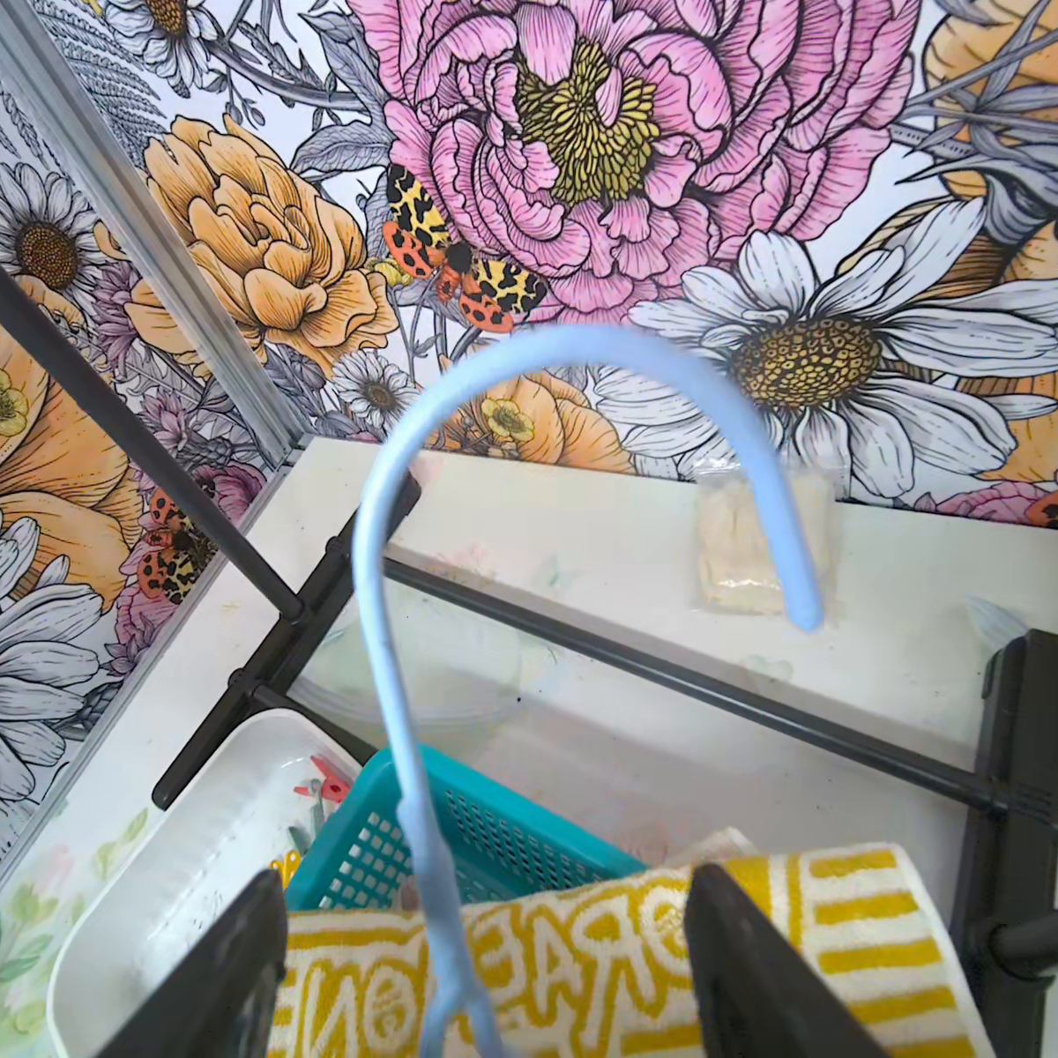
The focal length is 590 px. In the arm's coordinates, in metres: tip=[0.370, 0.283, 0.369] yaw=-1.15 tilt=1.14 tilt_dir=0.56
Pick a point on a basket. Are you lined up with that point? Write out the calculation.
Basket: at (520, 853)
Where the gripper would land if it went straight down: (625, 988)
Gap right in the picture: about -0.065 m
Gap up in the picture: about 0.071 m
Picture right, in the arm's axes = (cos(yaw), sin(yaw)) = (cos(-1.15), sin(-1.15)) = (0.408, -0.913)
Picture up, in the arm's axes = (-sin(yaw), cos(yaw)) = (0.913, 0.408)
Move = gap right * picture right + gap up * picture up = -0.065 * (0.408, -0.913) + 0.071 * (0.913, 0.408) = (0.038, 0.088) m
Target = tip + move = (0.370, 0.283) + (0.038, 0.088) = (0.408, 0.371) m
Distance to move = sqrt(0.038^2 + 0.088^2) = 0.096 m
Lined up (within 0.02 m)? 0.096 >= 0.02, so no
